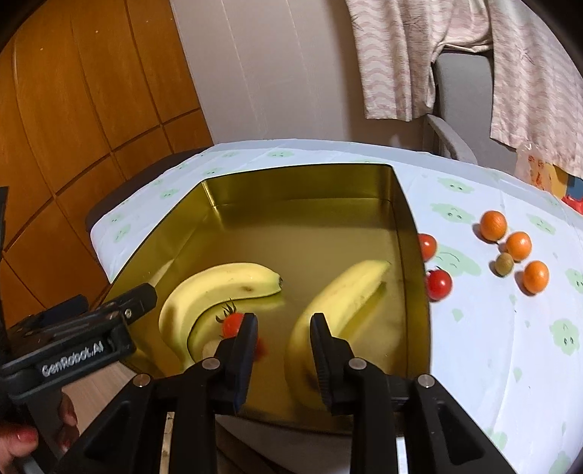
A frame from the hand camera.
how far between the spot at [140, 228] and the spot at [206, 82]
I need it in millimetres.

Approx. 1423mm

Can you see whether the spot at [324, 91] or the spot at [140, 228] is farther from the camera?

The spot at [324, 91]

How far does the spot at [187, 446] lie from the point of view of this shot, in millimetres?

Approx. 35mm

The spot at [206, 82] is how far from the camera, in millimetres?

Approx. 1275mm

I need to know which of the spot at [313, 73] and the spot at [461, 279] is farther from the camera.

The spot at [313, 73]

